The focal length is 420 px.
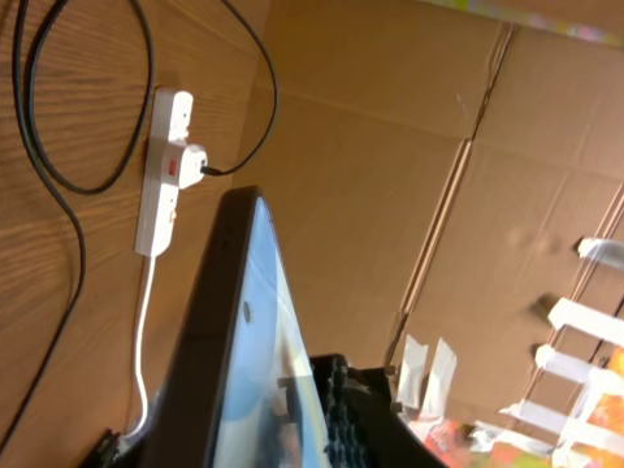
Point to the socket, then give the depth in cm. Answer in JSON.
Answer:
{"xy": [163, 176], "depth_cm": 47.1}

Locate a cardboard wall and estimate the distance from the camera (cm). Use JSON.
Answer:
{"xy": [391, 155], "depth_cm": 86.4}

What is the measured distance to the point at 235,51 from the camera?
0.683m

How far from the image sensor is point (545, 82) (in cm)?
80.1

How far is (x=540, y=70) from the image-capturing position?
31.41 inches

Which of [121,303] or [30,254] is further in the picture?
[121,303]

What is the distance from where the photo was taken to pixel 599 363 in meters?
0.935

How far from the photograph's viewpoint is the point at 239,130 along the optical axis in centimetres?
84.4

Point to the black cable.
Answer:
(81,246)

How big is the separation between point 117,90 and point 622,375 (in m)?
1.100

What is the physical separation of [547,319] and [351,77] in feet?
2.137

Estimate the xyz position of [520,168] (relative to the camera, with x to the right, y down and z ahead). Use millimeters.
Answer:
(406, -128, 846)

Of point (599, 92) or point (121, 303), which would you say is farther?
point (599, 92)

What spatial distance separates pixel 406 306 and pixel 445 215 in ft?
0.711

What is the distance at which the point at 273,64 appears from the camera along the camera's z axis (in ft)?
2.767

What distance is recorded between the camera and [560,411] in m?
0.974

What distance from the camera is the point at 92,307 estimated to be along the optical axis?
456 mm

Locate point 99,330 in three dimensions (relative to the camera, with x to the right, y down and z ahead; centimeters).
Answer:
(-25.4, 11.6, 48.7)

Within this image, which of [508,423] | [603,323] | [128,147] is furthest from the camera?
[508,423]

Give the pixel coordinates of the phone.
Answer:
(248,312)

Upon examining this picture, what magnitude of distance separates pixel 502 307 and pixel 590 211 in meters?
0.255
